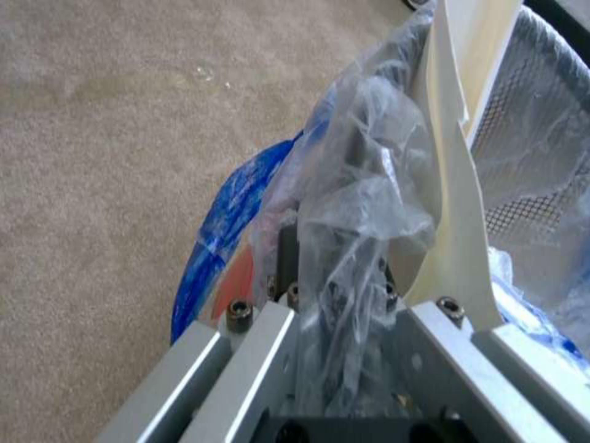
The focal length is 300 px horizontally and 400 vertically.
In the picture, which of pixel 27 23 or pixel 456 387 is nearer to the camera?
pixel 456 387

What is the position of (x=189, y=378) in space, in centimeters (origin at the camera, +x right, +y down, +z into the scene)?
(-2.5, 2.7, 6.9)

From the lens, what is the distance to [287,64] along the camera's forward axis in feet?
2.532

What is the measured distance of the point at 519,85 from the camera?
149mm

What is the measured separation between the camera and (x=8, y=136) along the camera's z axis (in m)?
0.388

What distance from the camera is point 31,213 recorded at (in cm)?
35.7

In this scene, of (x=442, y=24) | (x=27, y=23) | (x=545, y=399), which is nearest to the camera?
(x=545, y=399)

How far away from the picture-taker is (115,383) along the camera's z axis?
0.317 metres

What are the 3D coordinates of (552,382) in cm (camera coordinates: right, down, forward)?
(5.5, 2.6, 6.4)

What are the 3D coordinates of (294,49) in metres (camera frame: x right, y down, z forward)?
(-0.002, -0.357, 0.828)

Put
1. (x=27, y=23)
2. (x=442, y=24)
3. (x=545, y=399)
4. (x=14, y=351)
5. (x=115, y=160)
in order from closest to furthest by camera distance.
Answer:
(x=545, y=399), (x=442, y=24), (x=14, y=351), (x=115, y=160), (x=27, y=23)

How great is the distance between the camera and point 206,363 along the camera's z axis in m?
0.075

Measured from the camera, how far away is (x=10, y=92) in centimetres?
41.7

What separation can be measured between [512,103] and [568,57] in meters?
0.024

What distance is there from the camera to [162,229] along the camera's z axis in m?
0.419

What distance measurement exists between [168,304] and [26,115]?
0.288 m

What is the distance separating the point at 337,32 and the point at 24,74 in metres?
0.849

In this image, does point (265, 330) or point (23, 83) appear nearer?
point (265, 330)

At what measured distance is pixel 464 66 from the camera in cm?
13.0

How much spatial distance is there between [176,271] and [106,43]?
37.2cm

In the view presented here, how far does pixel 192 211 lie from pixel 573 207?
1.389 ft

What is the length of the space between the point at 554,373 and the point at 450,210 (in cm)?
5.9

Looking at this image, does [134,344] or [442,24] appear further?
[134,344]
